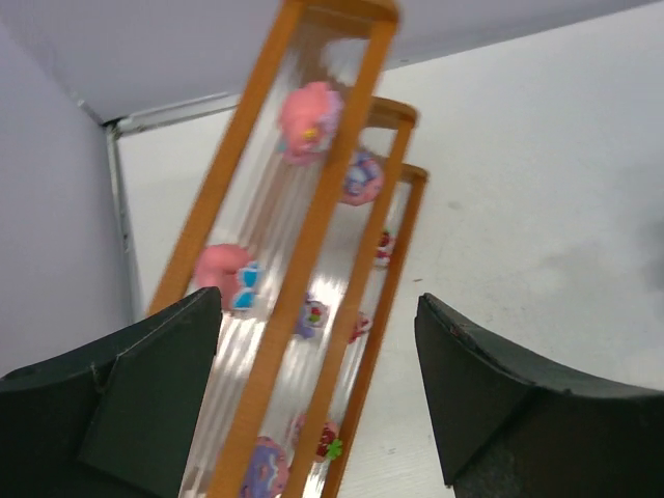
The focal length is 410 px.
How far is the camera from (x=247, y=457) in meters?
0.264

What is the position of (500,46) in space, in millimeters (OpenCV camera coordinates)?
(291, -354, 689)

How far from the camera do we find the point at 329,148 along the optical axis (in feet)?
1.035

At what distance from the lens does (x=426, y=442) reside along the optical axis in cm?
53.8

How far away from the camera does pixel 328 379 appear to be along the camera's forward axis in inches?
15.87

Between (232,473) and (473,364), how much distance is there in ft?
0.758

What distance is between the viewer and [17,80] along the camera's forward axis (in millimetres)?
484

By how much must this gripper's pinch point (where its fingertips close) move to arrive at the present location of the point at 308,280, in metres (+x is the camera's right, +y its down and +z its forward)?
(-0.010, 0.002, 0.146)

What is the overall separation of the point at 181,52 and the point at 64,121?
192 millimetres

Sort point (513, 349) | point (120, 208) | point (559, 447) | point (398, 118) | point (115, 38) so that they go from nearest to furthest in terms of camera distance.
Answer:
point (559, 447) < point (513, 349) < point (398, 118) < point (115, 38) < point (120, 208)

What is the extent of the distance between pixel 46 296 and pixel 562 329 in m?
0.655

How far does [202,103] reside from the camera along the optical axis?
0.691m

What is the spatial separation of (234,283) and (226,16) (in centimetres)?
47.6

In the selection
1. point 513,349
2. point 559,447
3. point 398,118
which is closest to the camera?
point 559,447

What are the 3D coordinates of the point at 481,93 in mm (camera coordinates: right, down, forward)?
(250, -262, 665)

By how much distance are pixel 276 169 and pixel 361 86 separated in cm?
9.9

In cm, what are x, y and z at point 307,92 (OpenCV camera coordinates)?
(-1.5, -10.6, 26.8)

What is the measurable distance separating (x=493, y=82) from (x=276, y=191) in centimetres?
52.3

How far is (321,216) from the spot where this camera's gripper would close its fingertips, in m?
0.164

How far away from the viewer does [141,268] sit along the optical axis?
1.997 feet

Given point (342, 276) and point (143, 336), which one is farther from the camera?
point (342, 276)

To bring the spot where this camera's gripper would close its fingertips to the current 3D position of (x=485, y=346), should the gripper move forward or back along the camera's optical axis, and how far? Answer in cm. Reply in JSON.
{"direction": "back", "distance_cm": 5.7}

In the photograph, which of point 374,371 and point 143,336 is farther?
point 374,371

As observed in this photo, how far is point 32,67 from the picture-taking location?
1.708 ft

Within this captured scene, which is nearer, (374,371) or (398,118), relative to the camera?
(398,118)

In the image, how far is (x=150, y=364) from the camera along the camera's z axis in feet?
0.311

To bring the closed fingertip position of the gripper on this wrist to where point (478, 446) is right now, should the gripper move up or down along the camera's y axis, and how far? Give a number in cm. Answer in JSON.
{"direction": "down", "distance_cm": 2.3}
